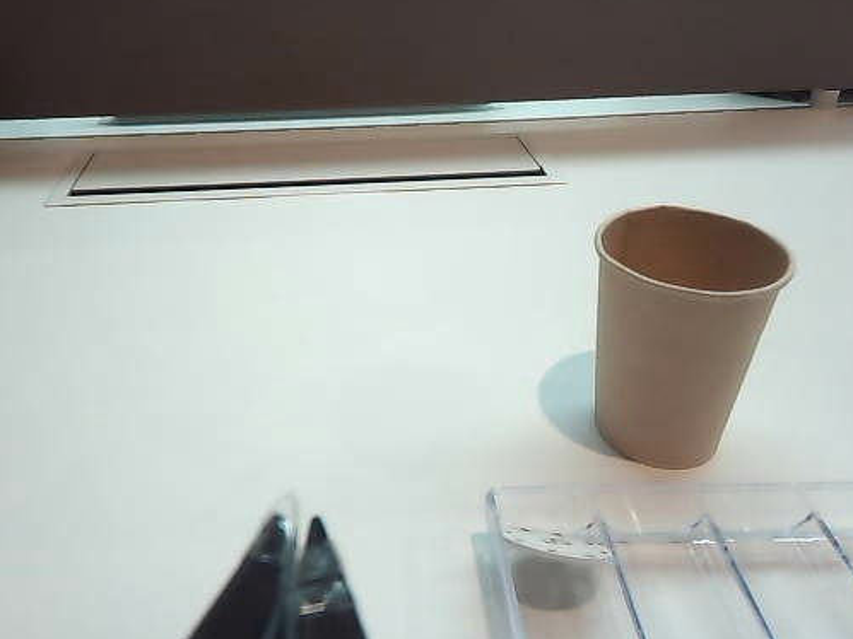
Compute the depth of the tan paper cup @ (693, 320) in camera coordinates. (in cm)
28.9 centimetres

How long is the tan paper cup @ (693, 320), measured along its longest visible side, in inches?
4.2 inches

